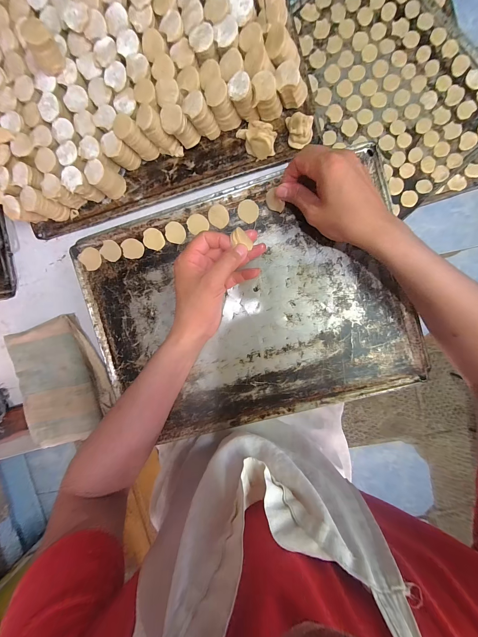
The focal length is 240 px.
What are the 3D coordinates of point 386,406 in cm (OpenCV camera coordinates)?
(71.0, 42.2, 114.6)

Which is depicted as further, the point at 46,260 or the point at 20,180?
the point at 46,260

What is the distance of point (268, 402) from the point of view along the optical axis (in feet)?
1.18

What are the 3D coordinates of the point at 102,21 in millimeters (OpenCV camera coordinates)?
(-173, -376, 302)

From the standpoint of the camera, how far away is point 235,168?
1.131ft

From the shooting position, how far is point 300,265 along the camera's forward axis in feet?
1.13

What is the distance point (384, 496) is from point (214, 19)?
1.71 m

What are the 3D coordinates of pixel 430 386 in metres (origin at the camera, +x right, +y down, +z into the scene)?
(0.919, 0.325, 1.145)

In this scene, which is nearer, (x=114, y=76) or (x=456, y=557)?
(x=456, y=557)

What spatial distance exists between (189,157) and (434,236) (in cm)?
127.1

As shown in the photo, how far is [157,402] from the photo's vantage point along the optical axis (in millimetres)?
301

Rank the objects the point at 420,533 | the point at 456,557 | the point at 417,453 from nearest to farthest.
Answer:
the point at 456,557 < the point at 420,533 < the point at 417,453

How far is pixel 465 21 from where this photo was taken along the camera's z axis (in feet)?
3.56

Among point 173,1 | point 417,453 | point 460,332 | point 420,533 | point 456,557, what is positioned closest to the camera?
point 456,557

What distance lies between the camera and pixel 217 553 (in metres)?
0.19

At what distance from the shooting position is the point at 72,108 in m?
0.32

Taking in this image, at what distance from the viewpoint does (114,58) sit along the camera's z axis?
30.7 cm

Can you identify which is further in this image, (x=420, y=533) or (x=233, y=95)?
(x=233, y=95)

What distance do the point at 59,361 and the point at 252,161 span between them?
0.41m

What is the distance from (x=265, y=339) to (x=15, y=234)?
435 mm

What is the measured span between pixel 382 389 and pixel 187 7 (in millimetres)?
564

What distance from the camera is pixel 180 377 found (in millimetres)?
312

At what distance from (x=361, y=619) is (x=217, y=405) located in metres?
0.25
